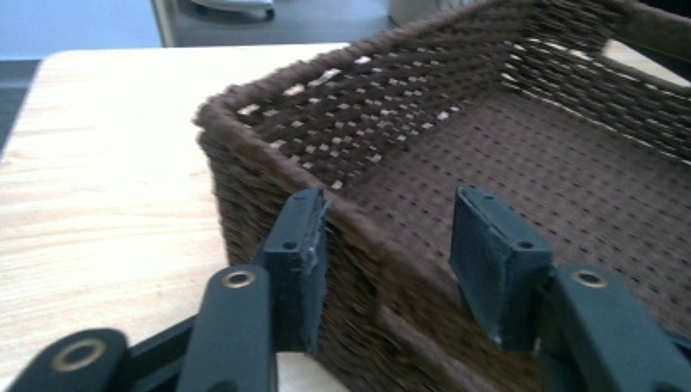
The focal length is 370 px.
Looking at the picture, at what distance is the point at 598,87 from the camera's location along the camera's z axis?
1.148 feet

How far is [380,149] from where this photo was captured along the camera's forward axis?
0.300 meters

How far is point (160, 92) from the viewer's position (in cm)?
35.2

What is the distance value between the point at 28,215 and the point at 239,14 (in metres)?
1.862

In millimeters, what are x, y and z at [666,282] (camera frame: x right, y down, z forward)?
(216, 58, 243)

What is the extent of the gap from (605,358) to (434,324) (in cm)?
5.4

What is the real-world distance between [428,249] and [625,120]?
10.14 inches

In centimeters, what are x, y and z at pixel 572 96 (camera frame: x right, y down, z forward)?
(23.6, -10.4, 37.8)

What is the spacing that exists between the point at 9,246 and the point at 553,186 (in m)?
0.383

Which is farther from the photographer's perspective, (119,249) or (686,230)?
(686,230)

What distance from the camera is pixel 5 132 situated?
111.7 centimetres

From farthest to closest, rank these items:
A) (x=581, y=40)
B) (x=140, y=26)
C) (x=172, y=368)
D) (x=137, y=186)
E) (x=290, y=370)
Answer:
(x=140, y=26) → (x=581, y=40) → (x=137, y=186) → (x=290, y=370) → (x=172, y=368)

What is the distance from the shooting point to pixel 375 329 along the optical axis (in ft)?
0.459

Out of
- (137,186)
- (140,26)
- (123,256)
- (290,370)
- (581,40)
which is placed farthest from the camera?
(140,26)

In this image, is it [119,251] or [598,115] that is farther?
[598,115]

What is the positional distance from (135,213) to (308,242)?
22.0cm

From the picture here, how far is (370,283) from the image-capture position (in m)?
0.118

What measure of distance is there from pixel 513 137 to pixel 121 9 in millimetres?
1406

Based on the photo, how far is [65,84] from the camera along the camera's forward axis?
0.343 m

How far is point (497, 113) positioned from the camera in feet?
1.224

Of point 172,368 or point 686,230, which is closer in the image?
point 172,368

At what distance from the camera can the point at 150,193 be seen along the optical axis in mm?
266

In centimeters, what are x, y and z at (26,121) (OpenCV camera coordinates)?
(-25.9, -6.0, 30.1)
